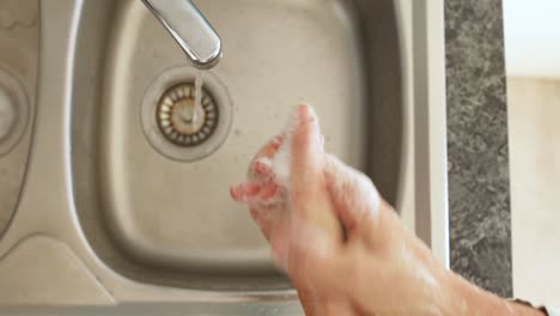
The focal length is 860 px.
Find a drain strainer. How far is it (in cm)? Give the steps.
Pixel: (186, 114)
Edge pixels: (186, 160), (187, 67)
Span in the image = √((187 − 186)² + (160 − 67)²) = 93 px
Real span ≈ 11.3 cm
Distance from the camera = focal length × real span ÷ span in the image = 860 × 11.3 ÷ 93 = 104.5 cm
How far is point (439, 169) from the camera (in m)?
0.909
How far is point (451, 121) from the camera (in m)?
0.945
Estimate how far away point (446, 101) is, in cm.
94.8
